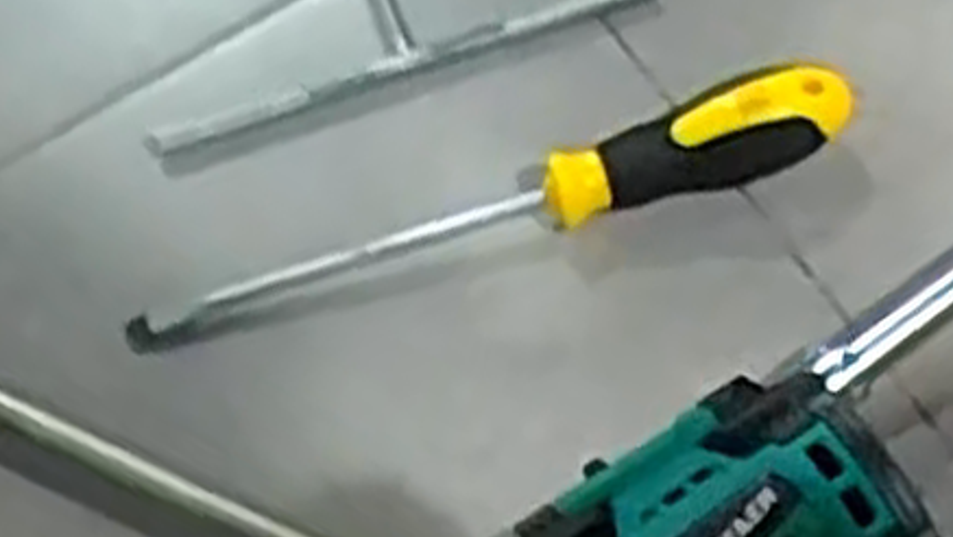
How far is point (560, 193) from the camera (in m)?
0.570
